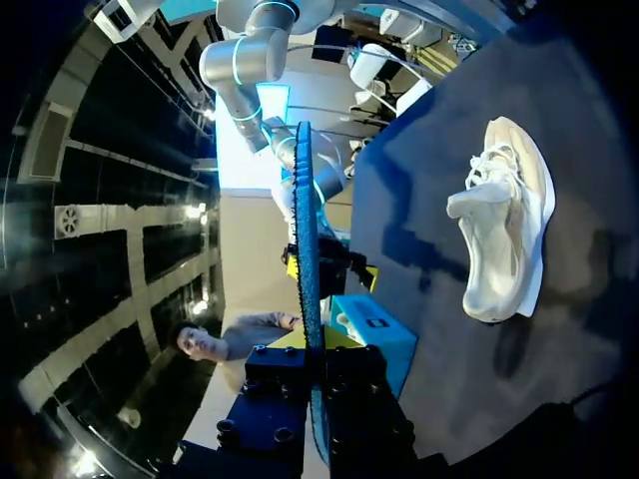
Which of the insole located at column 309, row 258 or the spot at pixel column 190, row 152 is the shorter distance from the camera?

insole located at column 309, row 258

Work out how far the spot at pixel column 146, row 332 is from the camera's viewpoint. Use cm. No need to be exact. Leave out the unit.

316

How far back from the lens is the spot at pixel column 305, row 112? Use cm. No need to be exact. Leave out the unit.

198

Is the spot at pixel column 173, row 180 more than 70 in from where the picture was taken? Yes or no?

yes

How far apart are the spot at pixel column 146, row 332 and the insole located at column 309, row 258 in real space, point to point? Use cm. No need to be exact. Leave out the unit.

521

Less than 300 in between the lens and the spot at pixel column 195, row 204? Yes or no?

yes

